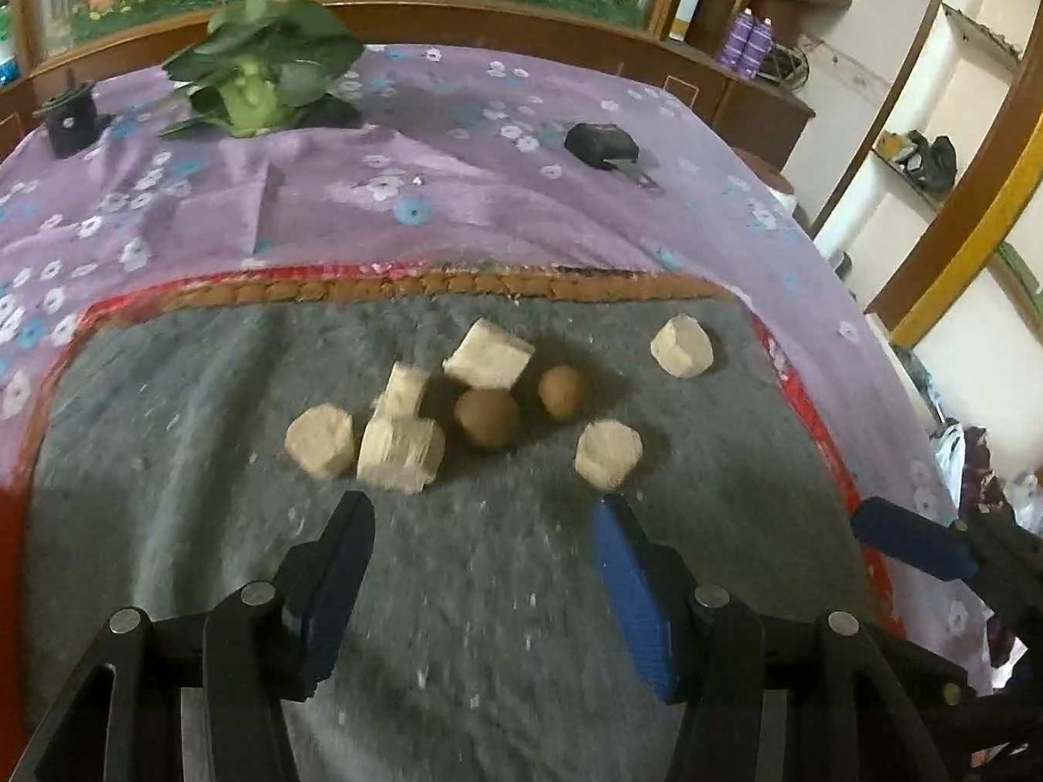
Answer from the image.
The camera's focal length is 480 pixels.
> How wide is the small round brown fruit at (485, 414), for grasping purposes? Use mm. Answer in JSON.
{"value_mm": 23}
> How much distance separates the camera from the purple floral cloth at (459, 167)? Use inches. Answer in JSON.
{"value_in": 10.9}
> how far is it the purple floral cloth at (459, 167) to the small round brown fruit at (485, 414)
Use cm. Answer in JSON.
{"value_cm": 18.7}
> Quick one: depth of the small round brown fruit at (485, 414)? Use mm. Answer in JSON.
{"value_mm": 167}
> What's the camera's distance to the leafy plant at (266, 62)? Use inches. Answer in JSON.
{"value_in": 10.0}
